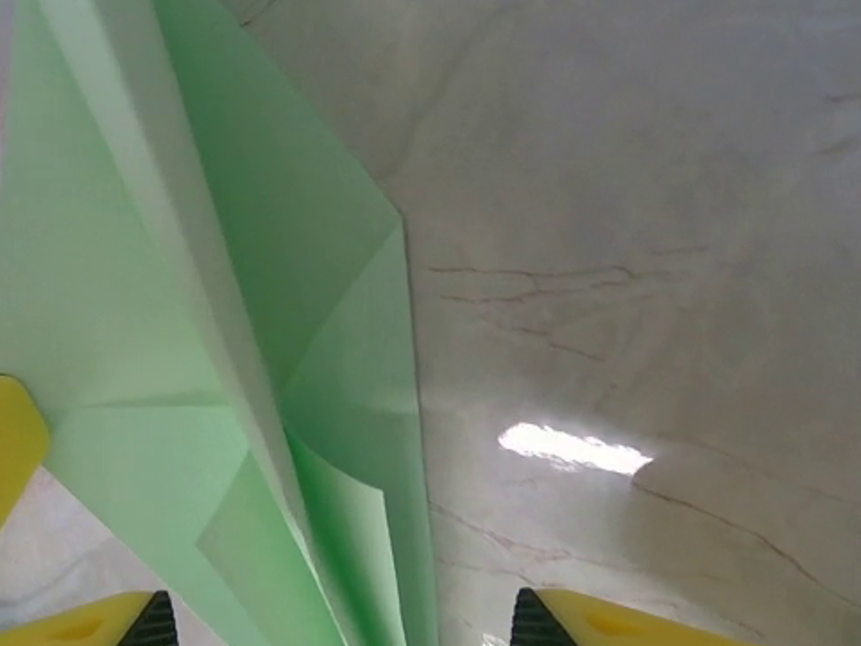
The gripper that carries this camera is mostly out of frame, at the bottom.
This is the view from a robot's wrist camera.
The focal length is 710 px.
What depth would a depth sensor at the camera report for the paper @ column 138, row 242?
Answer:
0.135m.
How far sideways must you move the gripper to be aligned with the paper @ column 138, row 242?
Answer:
Left: 0.039m.
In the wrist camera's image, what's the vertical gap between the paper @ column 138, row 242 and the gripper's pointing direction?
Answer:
Up: 0.033m.
